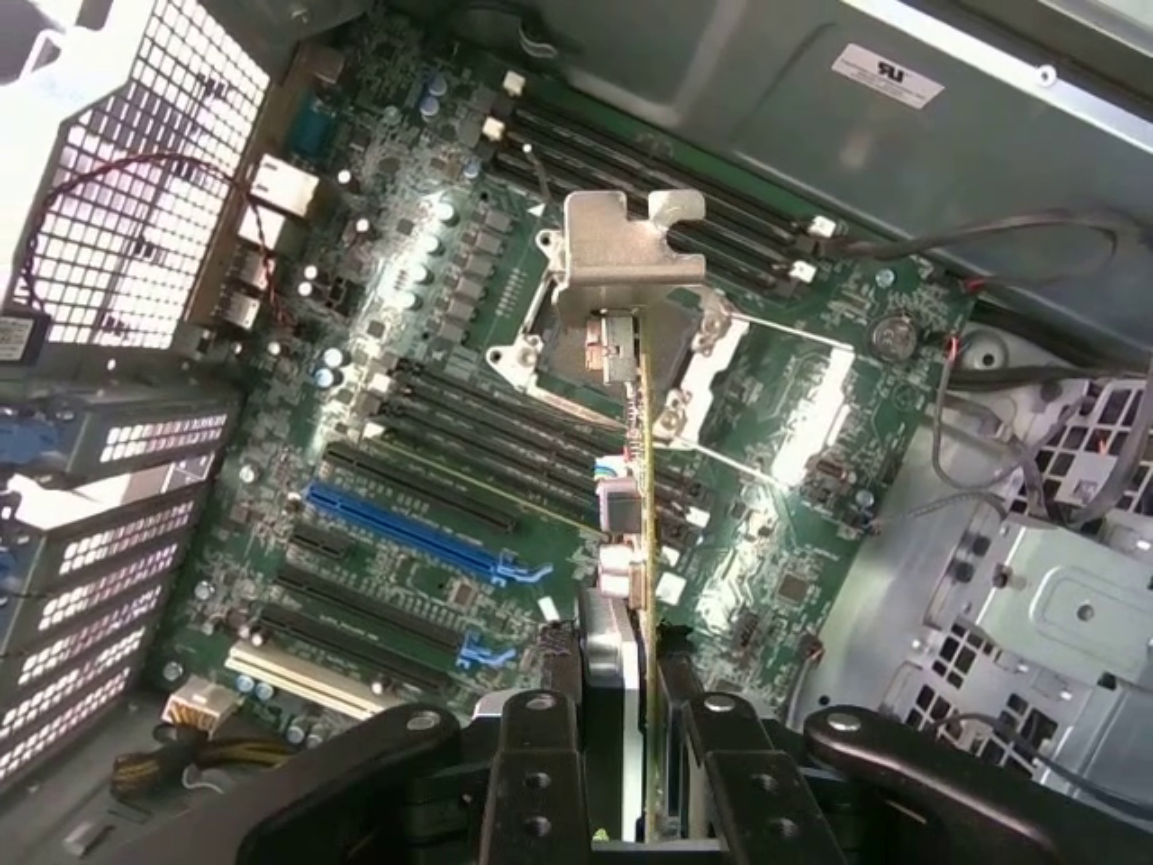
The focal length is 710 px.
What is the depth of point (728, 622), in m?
0.332
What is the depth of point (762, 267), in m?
0.313
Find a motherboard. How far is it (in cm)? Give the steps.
Position in the image: (399, 523)
Endpoints: (244, 335), (839, 583)
Size in the image = √((839 - 244)² + (583 - 335)²) = 645 px
Actual size ≈ 29.3 cm
Distance from the camera = focal length × actual size / size in the image = 710 × 29.3 / 645 = 32.3 cm
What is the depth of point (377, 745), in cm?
9.6
